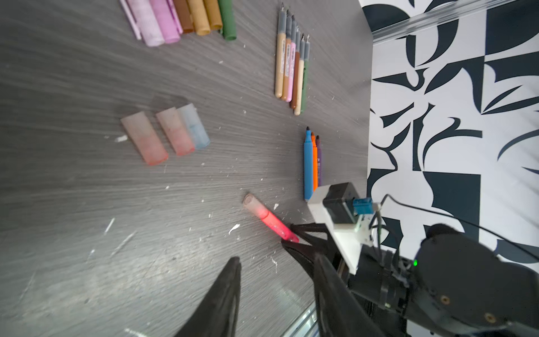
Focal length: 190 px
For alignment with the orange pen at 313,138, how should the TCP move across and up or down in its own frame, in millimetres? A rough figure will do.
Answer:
Right 71 millimetres, down 30 millimetres.
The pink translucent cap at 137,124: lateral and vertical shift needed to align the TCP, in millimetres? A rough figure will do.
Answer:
Left 98 millimetres, up 49 millimetres.
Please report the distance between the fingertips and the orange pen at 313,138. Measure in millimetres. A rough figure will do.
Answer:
268 millimetres.
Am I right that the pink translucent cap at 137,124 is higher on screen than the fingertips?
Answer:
Yes.
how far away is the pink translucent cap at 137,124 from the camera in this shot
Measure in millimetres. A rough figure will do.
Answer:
135 millimetres.
